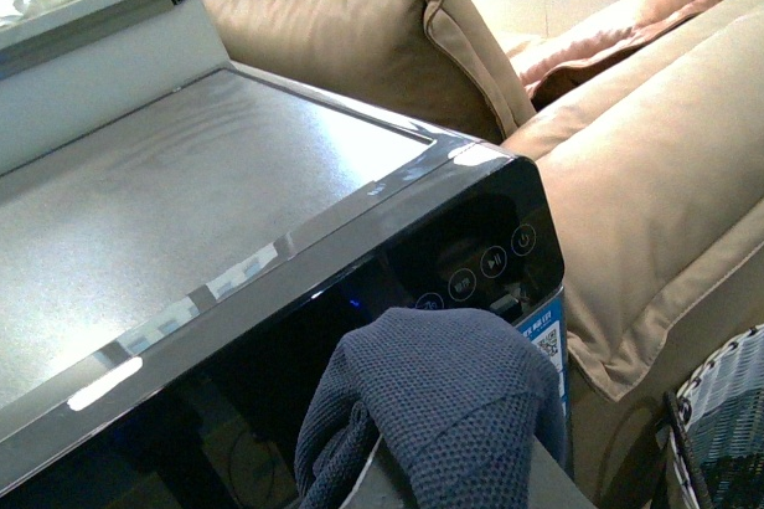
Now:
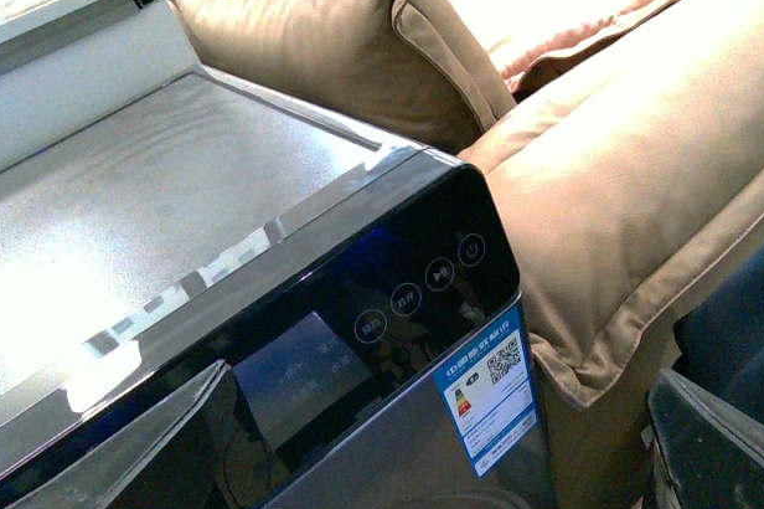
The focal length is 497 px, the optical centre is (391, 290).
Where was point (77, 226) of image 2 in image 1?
[122, 211]
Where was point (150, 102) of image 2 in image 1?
[182, 96]
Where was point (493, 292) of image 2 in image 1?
[539, 282]
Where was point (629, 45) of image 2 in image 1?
[648, 57]
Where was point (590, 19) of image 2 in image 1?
[607, 30]
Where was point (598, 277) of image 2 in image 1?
[627, 276]
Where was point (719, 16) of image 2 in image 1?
[739, 31]
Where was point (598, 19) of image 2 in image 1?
[615, 30]
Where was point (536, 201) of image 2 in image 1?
[567, 202]
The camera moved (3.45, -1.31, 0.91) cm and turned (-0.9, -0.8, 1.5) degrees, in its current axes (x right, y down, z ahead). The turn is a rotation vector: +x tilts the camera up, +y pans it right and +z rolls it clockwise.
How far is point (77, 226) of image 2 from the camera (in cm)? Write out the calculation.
Same point in image 1: (122, 211)
Lens distortion: small
Corrected for the turn = (122, 211) rotated by (0.9, 0.8, -1.5) degrees = (128, 211)
Disparity in x = 128 - 77 = 51 px
Pixels from centre = 128 - 391 = -263 px
Depth = (focal length · move right - pixels from centre · move ahead) / disparity = (497 · 3.45 - (-263) · 0.91) / 51 = (1714.65 - (-239.33)) / 51 = 1953.98 / 51 = 38.3 cm
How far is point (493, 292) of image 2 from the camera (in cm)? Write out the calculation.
Same point in image 1: (539, 282)
Lens distortion: small
Corrected for the turn = (539, 282) rotated by (0.9, 0.8, -1.5) degrees = (546, 270)
Disparity in x = 546 - 493 = 53 px
Pixels from centre = 546 - 391 = 155 px
Depth = (focal length · move right - pixels from centre · move ahead) / disparity = (497 · 3.45 - 155 · 0.91) / 53 = (1714.65 - 141.05) / 53 = 1573.6 / 53 = 29.7 cm
